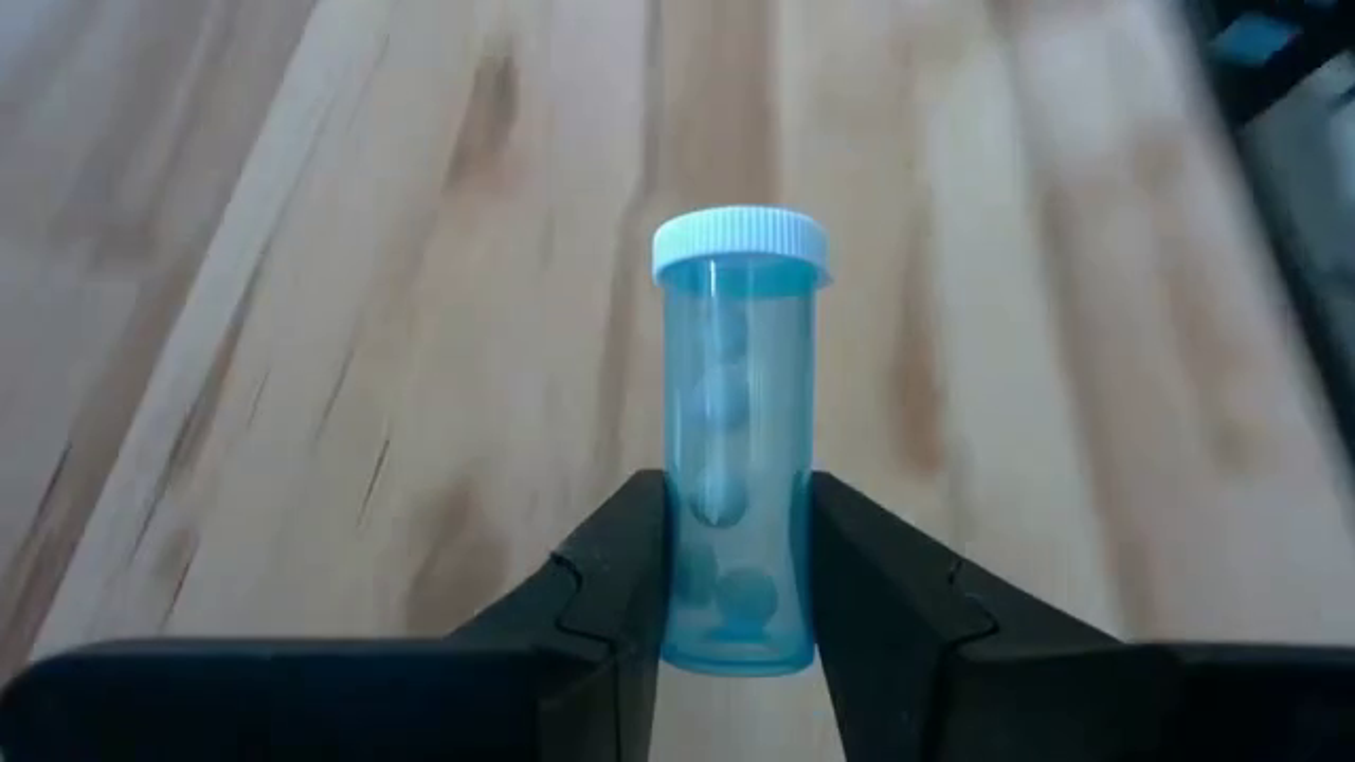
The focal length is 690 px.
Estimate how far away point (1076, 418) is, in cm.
19.0
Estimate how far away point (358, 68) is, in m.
0.179
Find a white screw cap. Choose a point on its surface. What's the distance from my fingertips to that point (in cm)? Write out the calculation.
Where the fingertips would meet: at (745, 506), depth ≈ 11.0 cm
White screw cap: at (742, 242), depth ≈ 9.6 cm
Forward = object depth - fingertip depth = 9.6 - 11.0 = -1.4 cm
Right of the fingertips ≈ -0.2 cm
Down from the fingertips ≈ -3.9 cm
Total distance = √(forward² + right² + down²) = √((-1.4)² + (-0.2)² + (-3.9)²) = 4.1 cm
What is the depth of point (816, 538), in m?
0.093
